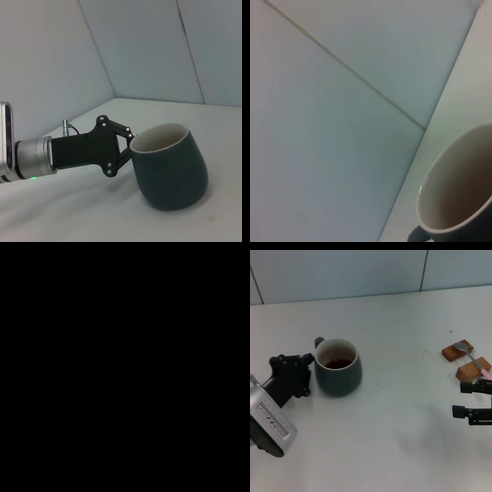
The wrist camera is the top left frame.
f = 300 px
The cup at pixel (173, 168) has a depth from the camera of 374 millimeters.
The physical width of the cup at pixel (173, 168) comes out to 90 millimeters.
